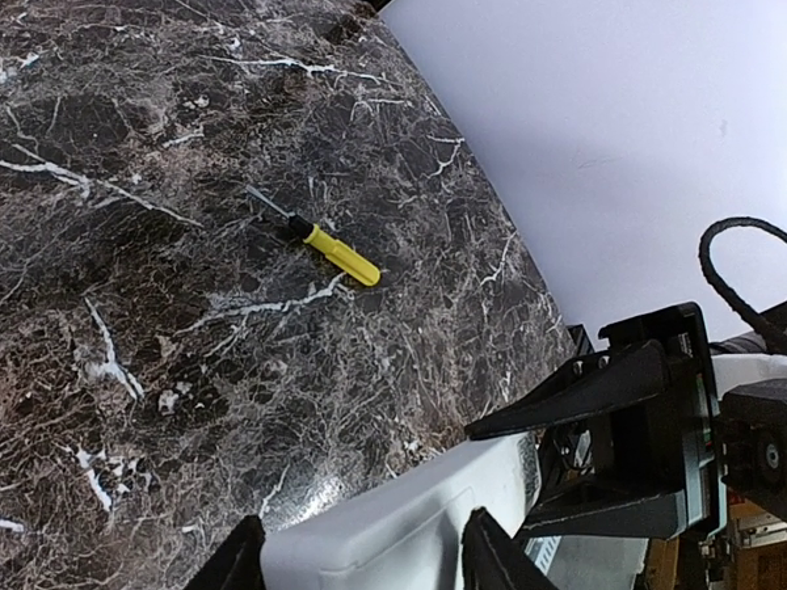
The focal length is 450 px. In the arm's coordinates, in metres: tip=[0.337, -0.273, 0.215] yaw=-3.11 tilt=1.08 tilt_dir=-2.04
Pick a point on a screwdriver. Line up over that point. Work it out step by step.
Screwdriver: pixel (336, 251)
Where the gripper would land: (366, 533)
Offset right in the image: about 0.131 m (as if seen from straight overhead; perspective puts the point's pixel left of the landing spot)
Offset up in the image: about 0.216 m
Image right, in the arm's axes = (cos(yaw), sin(yaw)) = (cos(-3.11), sin(-3.11)) = (-1.000, -0.032)
Image up, in the arm's axes = (-sin(yaw), cos(yaw)) = (0.032, -1.000)
Move = offset right * image right + offset up * image up = 0.131 * (-1.000, -0.032) + 0.216 * (0.032, -1.000) = (-0.124, -0.220) m
Target = tip + move = (0.337, -0.273) + (-0.124, -0.220) = (0.213, -0.493) m
Length of the move = sqrt((-0.124)^2 + (-0.220)^2) = 0.253 m
Lined up to begin with (within 0.02 m)? 0.253 >= 0.02, so no
